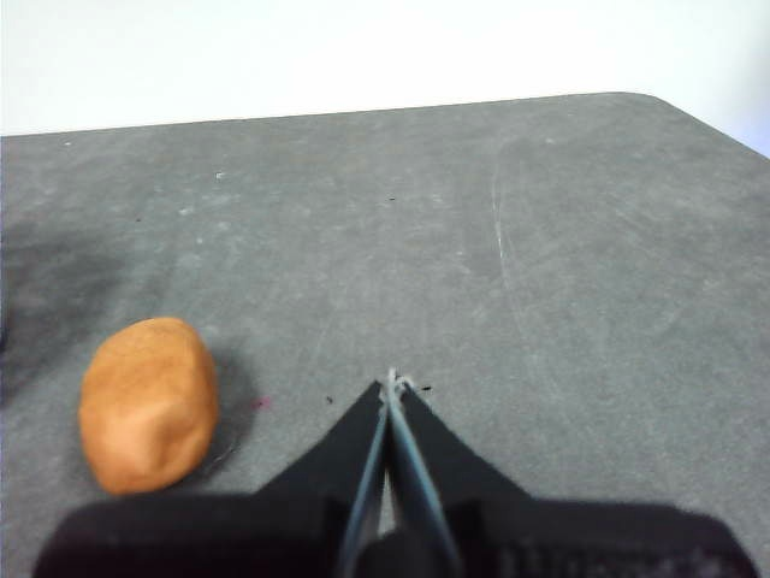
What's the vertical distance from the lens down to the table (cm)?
21.4 centimeters
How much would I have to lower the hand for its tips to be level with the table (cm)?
11.7 centimeters
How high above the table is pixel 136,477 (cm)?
2.7 centimeters
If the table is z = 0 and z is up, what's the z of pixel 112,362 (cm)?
5.5 centimeters
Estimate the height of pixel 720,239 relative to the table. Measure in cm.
0.0 centimeters
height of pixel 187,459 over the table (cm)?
2.2 centimeters
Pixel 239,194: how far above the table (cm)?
0.0 centimeters
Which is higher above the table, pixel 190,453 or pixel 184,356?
Pixel 184,356
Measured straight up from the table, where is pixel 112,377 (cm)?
5.4 centimeters
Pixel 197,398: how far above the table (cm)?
4.1 centimeters
